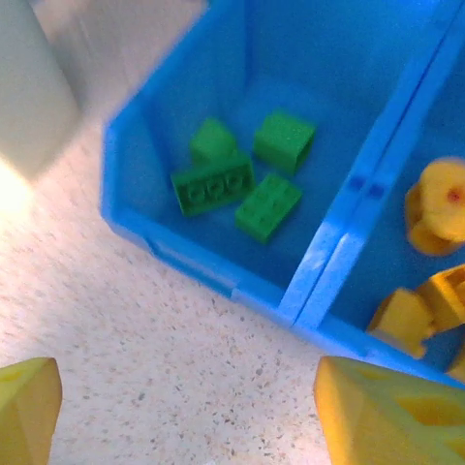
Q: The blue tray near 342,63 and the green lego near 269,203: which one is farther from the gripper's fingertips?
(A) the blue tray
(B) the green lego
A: A
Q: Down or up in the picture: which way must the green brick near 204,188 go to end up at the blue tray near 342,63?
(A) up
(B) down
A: A
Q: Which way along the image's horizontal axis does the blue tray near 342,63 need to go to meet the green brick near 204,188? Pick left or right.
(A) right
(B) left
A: B
